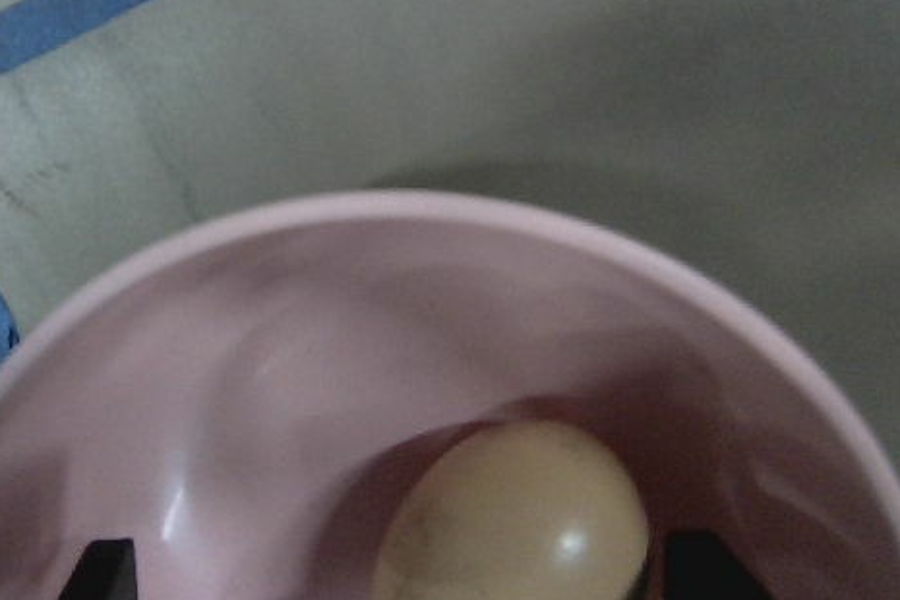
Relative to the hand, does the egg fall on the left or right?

Right, as far as I can tell.

